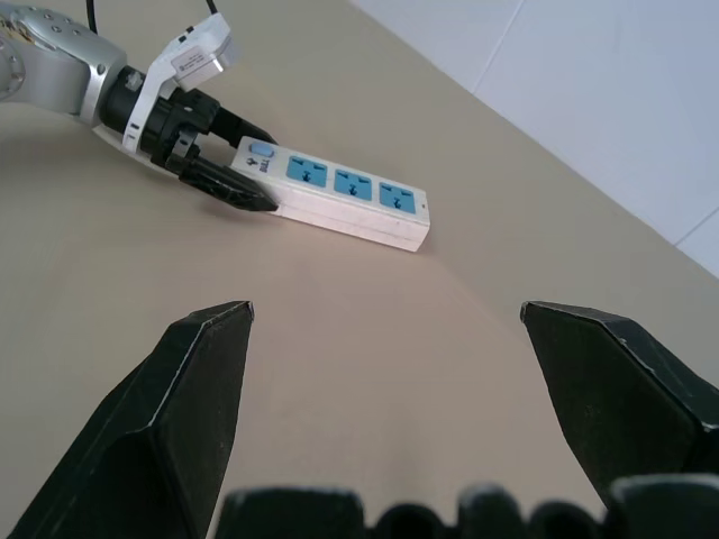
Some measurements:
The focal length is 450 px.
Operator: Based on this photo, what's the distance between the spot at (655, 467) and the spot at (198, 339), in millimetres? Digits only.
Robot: 72
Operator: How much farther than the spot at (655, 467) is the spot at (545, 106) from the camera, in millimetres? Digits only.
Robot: 569
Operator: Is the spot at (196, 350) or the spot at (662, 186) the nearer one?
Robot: spot at (196, 350)
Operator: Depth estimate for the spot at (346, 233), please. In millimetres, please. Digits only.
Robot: 389
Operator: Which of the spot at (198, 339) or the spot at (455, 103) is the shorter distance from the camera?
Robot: spot at (198, 339)
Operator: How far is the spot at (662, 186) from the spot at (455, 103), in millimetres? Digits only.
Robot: 327
